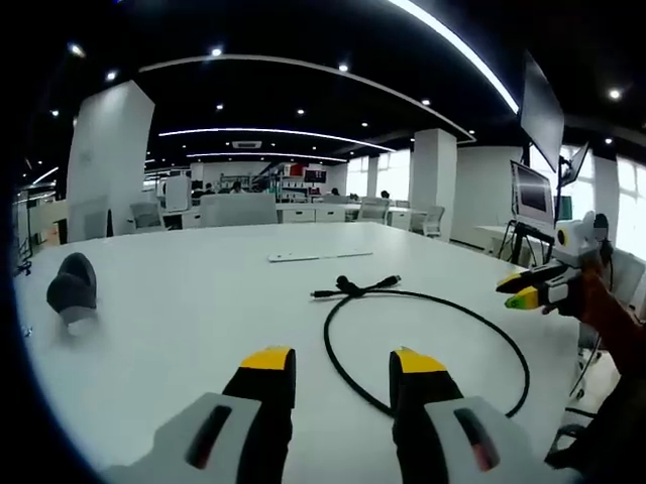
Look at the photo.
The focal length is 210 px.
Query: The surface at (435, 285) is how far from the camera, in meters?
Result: 0.40
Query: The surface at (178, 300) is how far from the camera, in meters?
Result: 0.27
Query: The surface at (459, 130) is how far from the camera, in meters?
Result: 3.57
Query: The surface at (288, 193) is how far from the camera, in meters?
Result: 5.53
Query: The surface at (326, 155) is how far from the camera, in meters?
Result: 5.94
